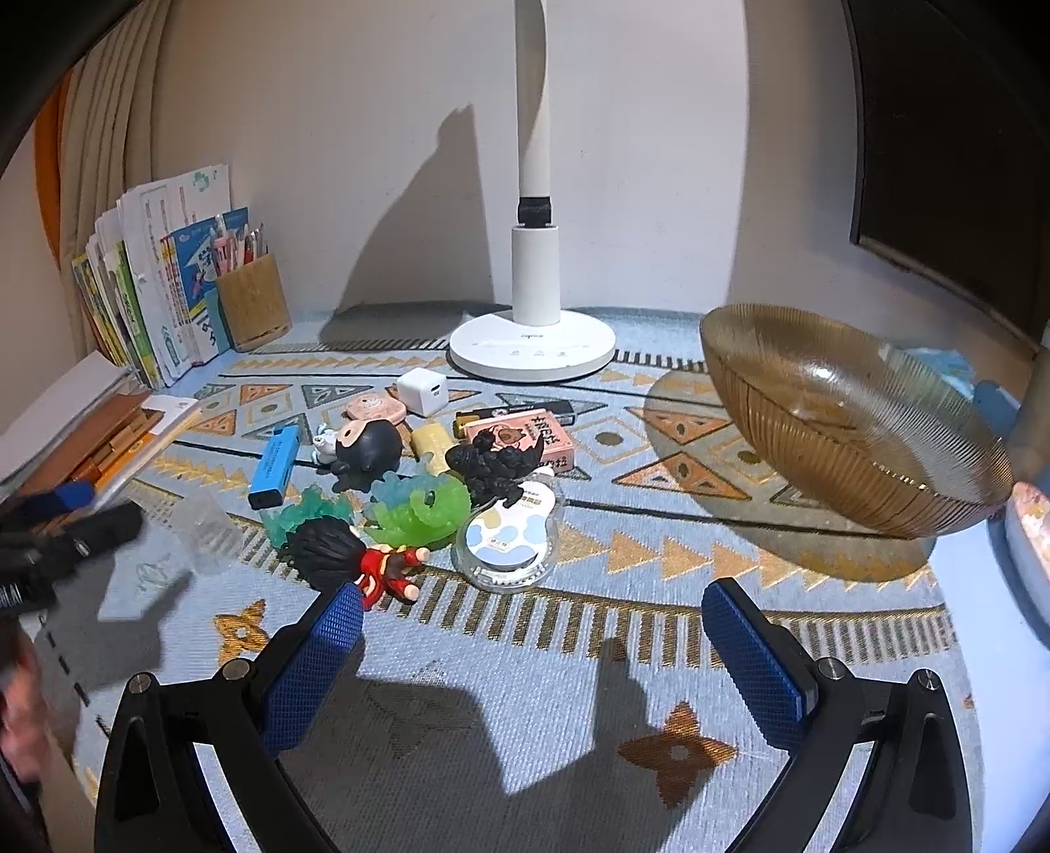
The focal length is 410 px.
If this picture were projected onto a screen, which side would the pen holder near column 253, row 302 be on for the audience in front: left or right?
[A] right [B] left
B
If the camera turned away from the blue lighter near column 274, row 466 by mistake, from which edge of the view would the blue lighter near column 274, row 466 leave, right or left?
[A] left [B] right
A
